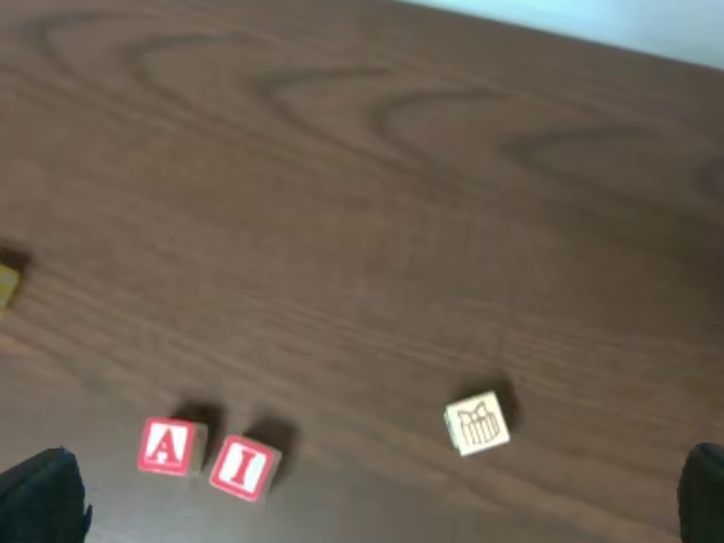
Query: If the photo were rotated 180 degrees, which side would the block near x=241, y=477 end up on, right or left?
Result: right
Query: After spinning the image half a turn, is the block near x=241, y=477 on the right-hand side?
Result: yes
